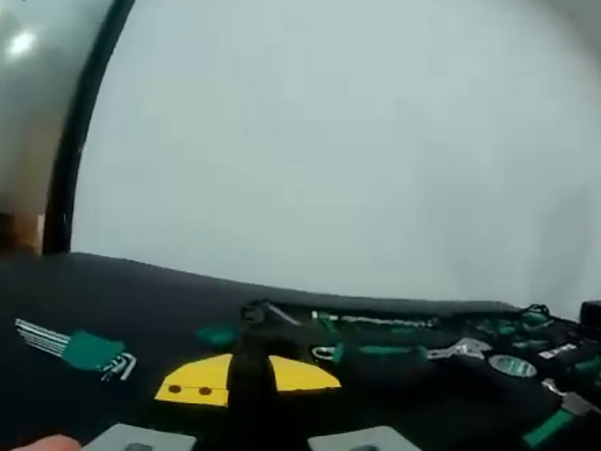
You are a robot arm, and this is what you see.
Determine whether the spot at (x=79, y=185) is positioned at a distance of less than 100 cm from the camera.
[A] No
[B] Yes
[B] Yes

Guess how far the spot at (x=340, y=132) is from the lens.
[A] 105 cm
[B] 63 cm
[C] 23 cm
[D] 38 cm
[B] 63 cm

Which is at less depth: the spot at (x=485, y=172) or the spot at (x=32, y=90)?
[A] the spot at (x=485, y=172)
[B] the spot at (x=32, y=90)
[B] the spot at (x=32, y=90)

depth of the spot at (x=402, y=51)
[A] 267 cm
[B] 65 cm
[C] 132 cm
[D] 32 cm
[B] 65 cm

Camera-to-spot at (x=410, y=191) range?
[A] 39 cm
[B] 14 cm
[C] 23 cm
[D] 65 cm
[D] 65 cm

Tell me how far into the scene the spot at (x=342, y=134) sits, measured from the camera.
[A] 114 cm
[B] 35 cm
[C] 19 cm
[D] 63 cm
[D] 63 cm

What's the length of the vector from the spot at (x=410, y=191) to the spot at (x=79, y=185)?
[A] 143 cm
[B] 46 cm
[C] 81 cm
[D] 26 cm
[C] 81 cm

